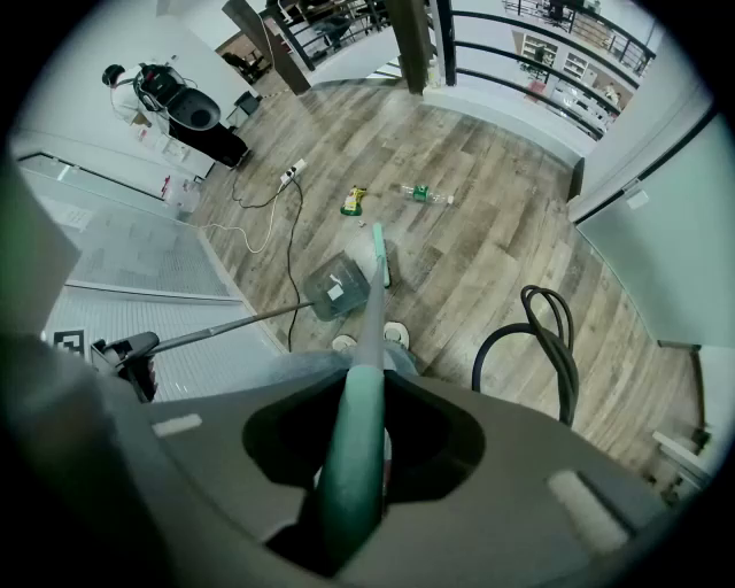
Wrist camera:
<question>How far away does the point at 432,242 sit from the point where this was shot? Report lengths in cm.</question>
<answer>Close to 72.0 centimeters.</answer>
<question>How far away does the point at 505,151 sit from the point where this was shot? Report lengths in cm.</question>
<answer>Close to 62.6 centimeters.</answer>
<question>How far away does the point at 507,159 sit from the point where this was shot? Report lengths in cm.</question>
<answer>Close to 62.5 centimeters.</answer>
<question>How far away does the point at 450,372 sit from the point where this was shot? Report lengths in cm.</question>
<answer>Close to 64.7 centimeters.</answer>
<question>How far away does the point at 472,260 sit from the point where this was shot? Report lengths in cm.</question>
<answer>Close to 66.1 centimeters.</answer>
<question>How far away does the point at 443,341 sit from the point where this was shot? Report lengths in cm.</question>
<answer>Close to 66.9 centimeters.</answer>
